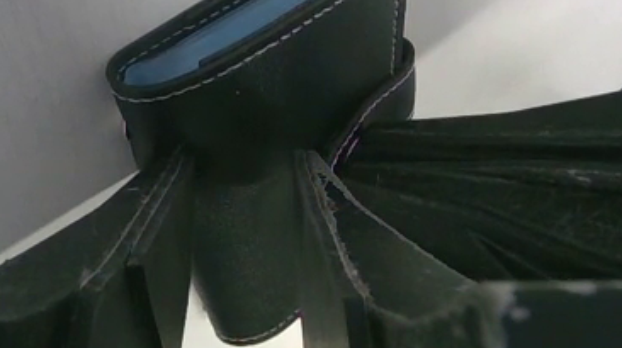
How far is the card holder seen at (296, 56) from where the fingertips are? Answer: I'd put it at 2.5 cm.
